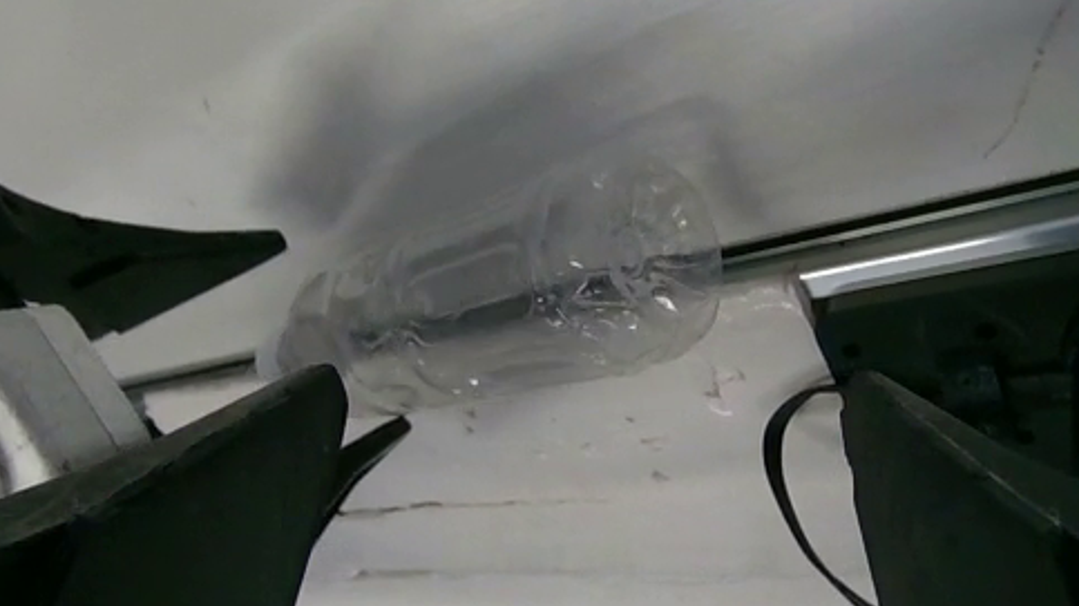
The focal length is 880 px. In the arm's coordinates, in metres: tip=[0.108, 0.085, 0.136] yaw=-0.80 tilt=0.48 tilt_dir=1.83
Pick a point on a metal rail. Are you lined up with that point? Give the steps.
Metal rail: at (1051, 218)
Spot straight below the gripper: (795, 94)
Gap right in the picture ~ 0.072 m
Gap up in the picture ~ -0.019 m
Picture right, in the arm's axes = (cos(yaw), sin(yaw)) = (cos(-0.80), sin(-0.80)) = (0.697, -0.717)
Picture up, in the arm's axes = (-sin(yaw), cos(yaw)) = (0.717, 0.697)
Move = gap right * picture right + gap up * picture up = 0.072 * (0.697, -0.717) + (-0.019) * (0.717, 0.697) = (0.037, -0.065) m
Target = tip + move = (0.108, 0.085) + (0.037, -0.065) = (0.145, 0.020) m
Distance to move = sqrt(0.037**2 + (-0.065)**2) = 0.075 m
Lined up (within 0.02 m)? 0.075 >= 0.02, so no
